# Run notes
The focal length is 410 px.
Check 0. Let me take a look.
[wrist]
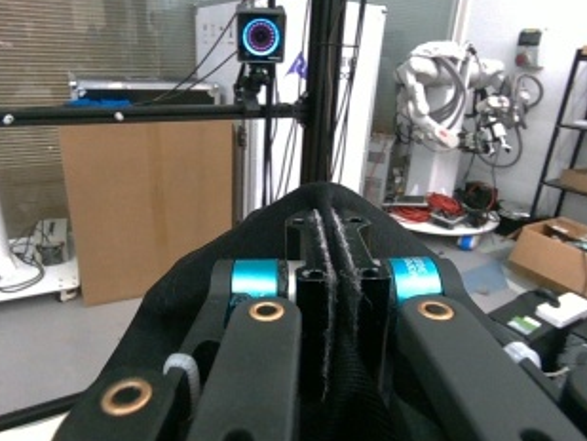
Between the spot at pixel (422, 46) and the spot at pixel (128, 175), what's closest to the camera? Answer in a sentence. Comparing how far the spot at pixel (422, 46) and the spot at pixel (128, 175) are from the camera, the nearer is the spot at pixel (128, 175).
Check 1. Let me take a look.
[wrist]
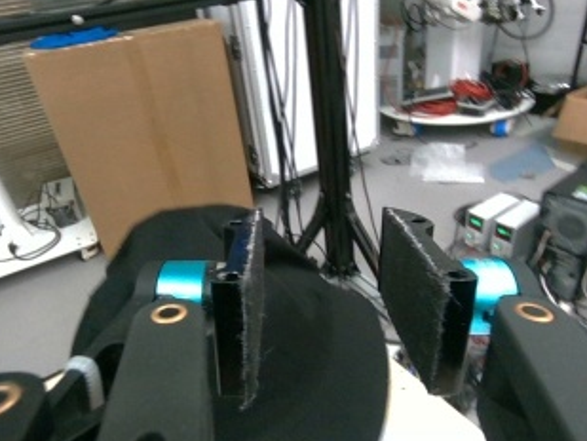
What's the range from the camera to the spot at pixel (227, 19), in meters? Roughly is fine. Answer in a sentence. The camera sees the spot at pixel (227, 19) at a depth of 1.8 meters.
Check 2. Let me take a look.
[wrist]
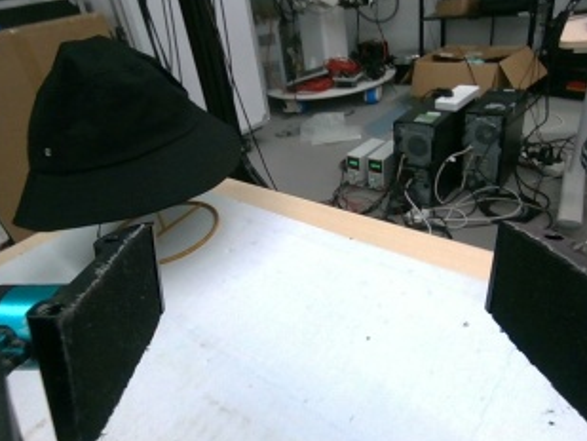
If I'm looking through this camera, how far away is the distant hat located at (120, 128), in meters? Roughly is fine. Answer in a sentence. The camera is separated from the distant hat located at (120, 128) by 0.4 meters.
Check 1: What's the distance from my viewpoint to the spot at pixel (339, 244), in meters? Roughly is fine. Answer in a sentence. The camera's distance to the spot at pixel (339, 244) comes out to 1.4 meters.
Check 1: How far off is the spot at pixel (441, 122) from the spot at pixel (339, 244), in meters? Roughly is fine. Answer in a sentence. From the spot at pixel (339, 244) to the spot at pixel (441, 122) it is 1.5 meters.
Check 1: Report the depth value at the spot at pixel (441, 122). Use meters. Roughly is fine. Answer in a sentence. The depth of the spot at pixel (441, 122) is 2.5 meters.
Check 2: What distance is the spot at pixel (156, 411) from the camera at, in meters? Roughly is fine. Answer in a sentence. From where the picture was taken, the spot at pixel (156, 411) is about 0.3 meters away.
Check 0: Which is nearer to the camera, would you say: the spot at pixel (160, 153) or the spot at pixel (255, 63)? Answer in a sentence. From the camera's viewpoint, the closer of the spot at pixel (160, 153) and the spot at pixel (255, 63) is the spot at pixel (255, 63).
